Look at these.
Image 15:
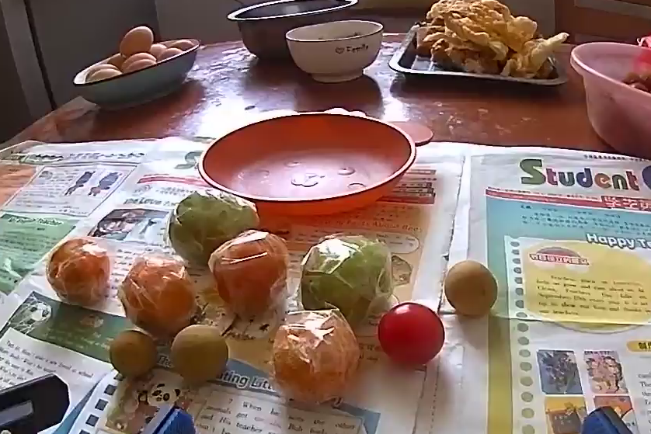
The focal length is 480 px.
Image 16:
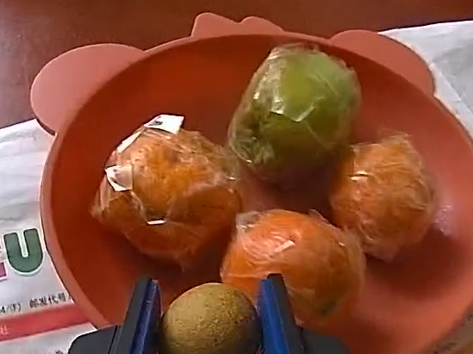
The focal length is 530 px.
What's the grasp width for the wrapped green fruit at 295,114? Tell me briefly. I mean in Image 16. Somewhere near 41 mm.
